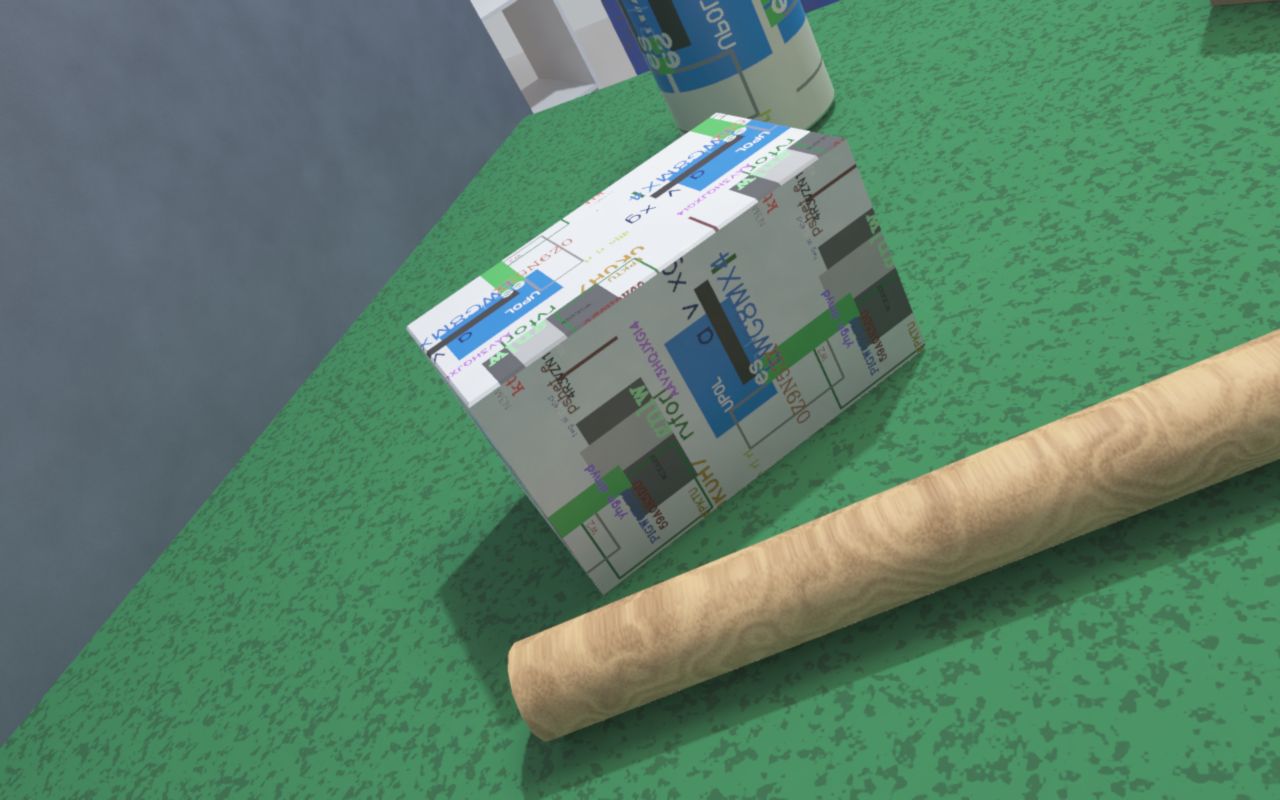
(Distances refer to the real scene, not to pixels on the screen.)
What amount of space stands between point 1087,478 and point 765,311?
95 mm

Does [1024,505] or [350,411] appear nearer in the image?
[1024,505]

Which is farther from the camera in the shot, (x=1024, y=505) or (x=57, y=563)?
(x=57, y=563)

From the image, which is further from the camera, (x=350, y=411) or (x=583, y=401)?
(x=350, y=411)

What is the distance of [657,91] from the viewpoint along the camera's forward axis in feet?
2.017

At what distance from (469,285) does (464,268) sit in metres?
0.235

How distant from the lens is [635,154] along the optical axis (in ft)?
1.794

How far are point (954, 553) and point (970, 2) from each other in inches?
14.69

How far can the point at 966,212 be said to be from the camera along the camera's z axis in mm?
349

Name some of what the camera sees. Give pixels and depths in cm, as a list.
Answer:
- box (677, 335): 26.2 cm

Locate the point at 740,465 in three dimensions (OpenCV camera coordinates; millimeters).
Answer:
(29, 19, 286)

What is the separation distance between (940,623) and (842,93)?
324 mm

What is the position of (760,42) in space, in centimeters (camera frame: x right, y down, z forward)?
(5.2, -15.4, 43.2)

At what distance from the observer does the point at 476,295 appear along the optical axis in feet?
0.970

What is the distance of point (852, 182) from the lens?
26.9cm

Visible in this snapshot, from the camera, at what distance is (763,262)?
0.872 feet

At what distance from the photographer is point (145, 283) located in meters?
0.446

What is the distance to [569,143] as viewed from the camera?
61.6 centimetres
